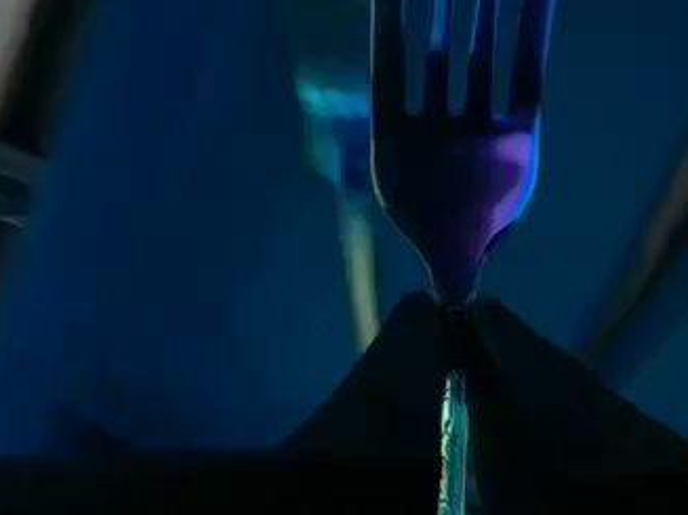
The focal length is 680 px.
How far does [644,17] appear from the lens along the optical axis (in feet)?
0.570

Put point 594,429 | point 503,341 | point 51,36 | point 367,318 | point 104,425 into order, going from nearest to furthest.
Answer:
point 594,429 → point 503,341 → point 51,36 → point 367,318 → point 104,425

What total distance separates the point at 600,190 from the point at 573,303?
1.55 inches

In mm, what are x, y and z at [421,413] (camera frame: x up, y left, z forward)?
(-15, -8, 68)

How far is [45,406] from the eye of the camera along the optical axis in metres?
0.262

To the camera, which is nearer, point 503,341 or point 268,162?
point 503,341

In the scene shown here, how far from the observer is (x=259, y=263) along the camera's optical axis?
22.8 cm

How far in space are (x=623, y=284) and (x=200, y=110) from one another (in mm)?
142

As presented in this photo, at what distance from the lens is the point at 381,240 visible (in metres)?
0.215

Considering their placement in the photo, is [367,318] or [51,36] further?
[367,318]

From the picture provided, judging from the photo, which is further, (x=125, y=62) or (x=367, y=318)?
(x=367, y=318)

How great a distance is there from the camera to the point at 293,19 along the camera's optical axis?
7.51 inches

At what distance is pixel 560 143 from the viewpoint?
194mm

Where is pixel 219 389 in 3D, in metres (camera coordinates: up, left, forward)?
(-0.047, 0.044, 0.253)

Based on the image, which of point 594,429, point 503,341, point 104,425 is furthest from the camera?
point 104,425

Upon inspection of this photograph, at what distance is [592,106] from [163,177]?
0.133 m

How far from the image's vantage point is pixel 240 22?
19.4cm

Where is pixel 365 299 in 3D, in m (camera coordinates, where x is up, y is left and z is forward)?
(-0.013, -0.007, 0.224)

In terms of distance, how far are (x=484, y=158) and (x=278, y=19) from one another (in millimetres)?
114

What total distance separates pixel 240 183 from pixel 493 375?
0.491 ft

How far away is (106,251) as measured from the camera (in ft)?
0.768

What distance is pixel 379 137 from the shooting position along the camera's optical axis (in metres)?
0.100
